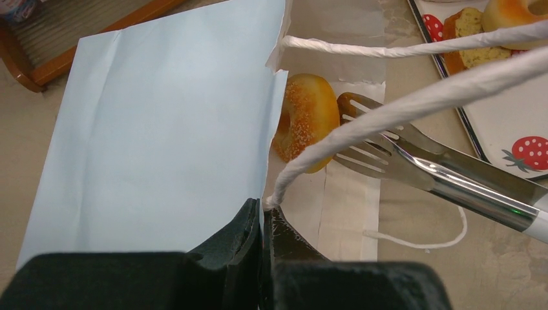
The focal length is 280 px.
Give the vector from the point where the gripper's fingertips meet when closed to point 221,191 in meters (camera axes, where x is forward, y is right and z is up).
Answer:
(0.035, -0.030, 0.002)

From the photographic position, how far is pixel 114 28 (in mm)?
371

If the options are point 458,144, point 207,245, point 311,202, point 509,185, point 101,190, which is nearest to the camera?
point 207,245

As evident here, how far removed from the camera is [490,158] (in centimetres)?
33.2

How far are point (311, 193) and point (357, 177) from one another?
56 mm

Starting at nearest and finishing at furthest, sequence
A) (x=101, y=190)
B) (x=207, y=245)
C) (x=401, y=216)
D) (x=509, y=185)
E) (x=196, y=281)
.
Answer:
1. (x=196, y=281)
2. (x=207, y=245)
3. (x=509, y=185)
4. (x=101, y=190)
5. (x=401, y=216)

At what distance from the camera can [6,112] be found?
0.368 metres

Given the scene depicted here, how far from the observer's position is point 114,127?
0.731ft

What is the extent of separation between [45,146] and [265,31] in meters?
0.342

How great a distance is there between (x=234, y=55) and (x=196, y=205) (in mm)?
108

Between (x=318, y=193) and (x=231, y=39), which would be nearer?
(x=231, y=39)

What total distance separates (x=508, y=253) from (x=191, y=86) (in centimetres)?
37.4

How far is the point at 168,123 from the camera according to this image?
0.682 feet

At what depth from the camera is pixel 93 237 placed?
8.33 inches

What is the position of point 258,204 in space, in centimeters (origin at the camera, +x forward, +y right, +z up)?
(12.9, -0.9, -2.1)

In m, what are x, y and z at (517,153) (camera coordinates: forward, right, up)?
(0.333, 0.291, 0.005)

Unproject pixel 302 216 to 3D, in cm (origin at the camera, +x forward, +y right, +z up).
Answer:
(29.5, 2.6, -6.2)

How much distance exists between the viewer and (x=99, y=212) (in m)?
0.213

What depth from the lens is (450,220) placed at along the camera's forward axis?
0.318m

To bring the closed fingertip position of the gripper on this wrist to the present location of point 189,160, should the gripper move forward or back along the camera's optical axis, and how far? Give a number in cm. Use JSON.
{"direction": "forward", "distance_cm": 5.0}

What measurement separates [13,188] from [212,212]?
0.323 metres

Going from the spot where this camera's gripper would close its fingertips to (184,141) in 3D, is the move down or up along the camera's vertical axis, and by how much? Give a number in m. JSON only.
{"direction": "up", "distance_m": 0.036}

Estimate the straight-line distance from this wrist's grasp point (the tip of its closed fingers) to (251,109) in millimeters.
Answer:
66

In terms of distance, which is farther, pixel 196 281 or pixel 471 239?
pixel 471 239

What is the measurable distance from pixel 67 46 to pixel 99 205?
0.304 meters

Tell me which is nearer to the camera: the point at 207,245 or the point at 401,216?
the point at 207,245

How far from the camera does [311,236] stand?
29.5 centimetres
